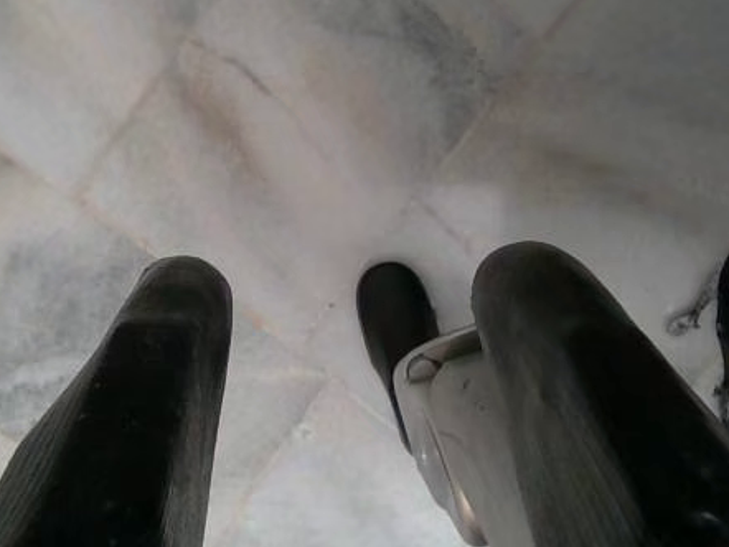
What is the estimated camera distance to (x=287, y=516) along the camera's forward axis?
2.194 ft

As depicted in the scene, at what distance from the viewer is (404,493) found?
2.185 feet

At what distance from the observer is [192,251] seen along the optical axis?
2.131ft

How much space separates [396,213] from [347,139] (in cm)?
8.6

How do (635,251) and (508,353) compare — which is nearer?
(508,353)

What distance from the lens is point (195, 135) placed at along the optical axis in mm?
642

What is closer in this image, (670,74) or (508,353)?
(508,353)

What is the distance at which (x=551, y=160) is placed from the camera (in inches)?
25.45

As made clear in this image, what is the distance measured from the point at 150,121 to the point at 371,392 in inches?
13.51

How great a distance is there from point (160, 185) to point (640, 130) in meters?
0.460

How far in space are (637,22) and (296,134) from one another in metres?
0.336

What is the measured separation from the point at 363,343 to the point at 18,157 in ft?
1.284

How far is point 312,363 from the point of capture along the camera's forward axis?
0.657 m

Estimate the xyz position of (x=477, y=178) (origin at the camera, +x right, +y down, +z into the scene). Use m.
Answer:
(0.107, -0.090, 0.647)

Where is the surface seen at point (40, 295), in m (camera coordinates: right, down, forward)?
(-0.327, 0.023, 0.654)

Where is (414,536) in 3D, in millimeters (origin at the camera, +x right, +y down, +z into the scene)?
(48, 258, 669)

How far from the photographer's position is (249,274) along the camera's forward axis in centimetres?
65.1

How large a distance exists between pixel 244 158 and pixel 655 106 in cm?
39.0

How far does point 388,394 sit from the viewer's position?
0.650 m

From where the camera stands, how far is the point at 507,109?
0.643 m
